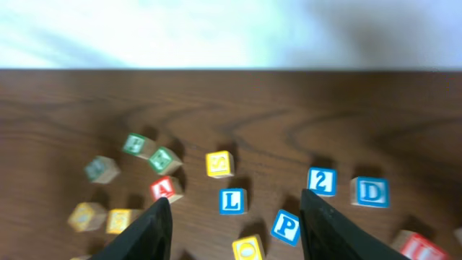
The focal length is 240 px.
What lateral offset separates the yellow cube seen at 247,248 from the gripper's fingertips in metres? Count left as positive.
-0.021

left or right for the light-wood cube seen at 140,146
left

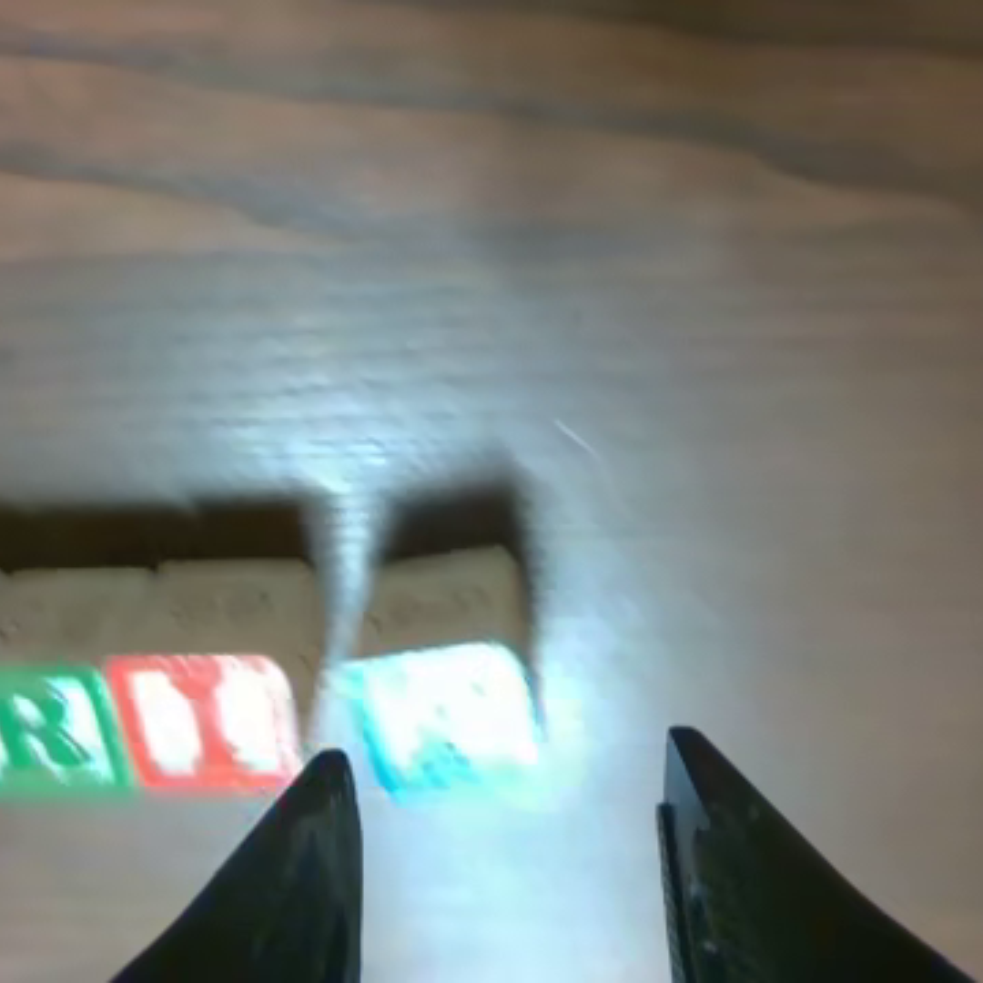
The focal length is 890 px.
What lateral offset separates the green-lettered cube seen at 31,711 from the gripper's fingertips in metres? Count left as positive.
0.079

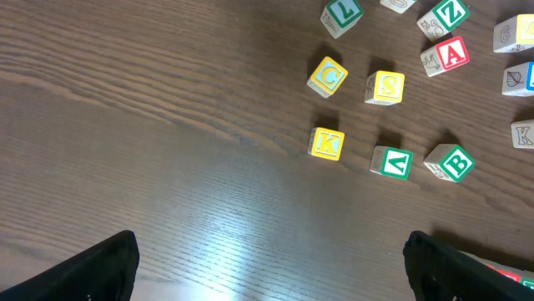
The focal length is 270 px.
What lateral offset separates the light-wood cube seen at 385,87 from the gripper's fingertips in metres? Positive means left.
-0.122

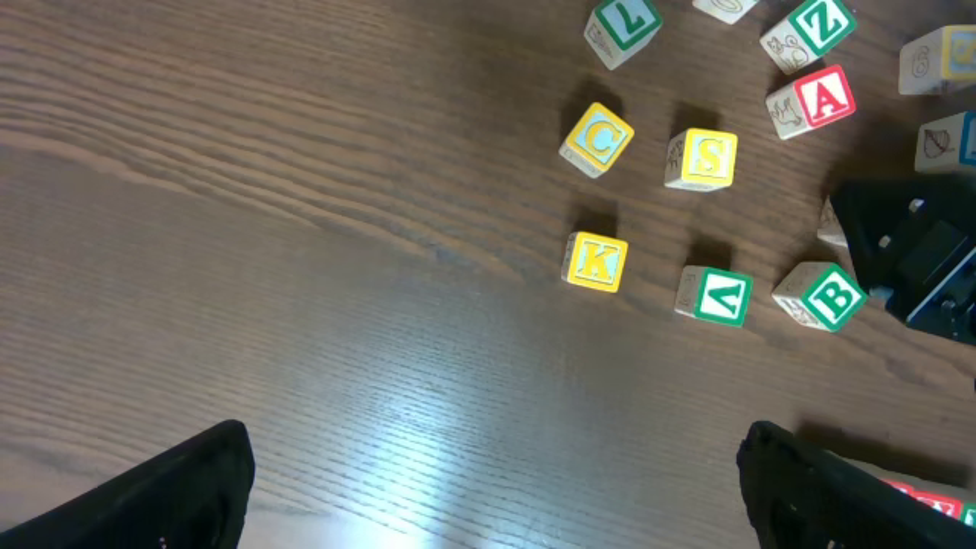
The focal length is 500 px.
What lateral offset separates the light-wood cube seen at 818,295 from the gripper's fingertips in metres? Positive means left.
-0.191

